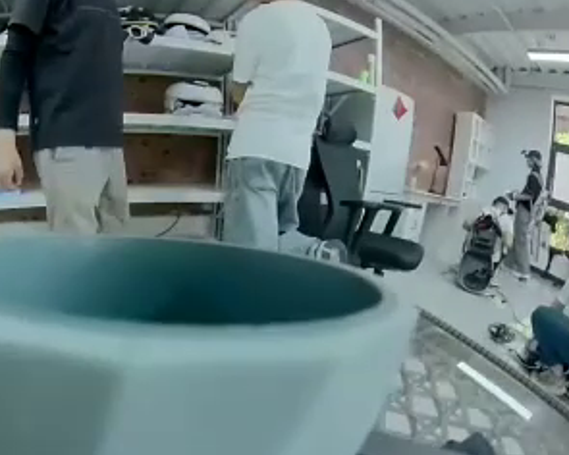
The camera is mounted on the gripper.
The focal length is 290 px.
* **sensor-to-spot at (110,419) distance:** 0.06m
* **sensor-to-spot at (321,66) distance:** 1.09m
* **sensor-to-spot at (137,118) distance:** 1.34m
